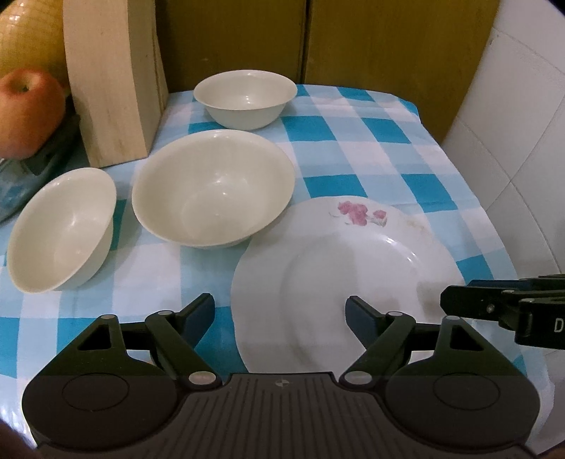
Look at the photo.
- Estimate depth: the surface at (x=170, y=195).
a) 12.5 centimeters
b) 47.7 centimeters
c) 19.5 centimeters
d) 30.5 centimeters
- c) 19.5 centimeters
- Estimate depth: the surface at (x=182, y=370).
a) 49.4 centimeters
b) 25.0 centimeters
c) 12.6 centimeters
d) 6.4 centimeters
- d) 6.4 centimeters
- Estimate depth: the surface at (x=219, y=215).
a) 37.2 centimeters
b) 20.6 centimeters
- b) 20.6 centimeters
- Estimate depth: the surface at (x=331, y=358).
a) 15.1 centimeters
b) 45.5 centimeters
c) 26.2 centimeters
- a) 15.1 centimeters
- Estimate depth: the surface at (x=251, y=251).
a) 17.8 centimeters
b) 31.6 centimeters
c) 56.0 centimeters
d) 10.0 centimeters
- a) 17.8 centimeters
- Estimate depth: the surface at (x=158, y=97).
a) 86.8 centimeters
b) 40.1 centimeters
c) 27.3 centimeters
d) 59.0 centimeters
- c) 27.3 centimeters
